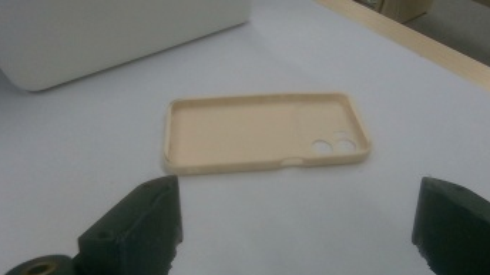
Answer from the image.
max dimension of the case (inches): 6.7
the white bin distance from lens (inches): 11.0
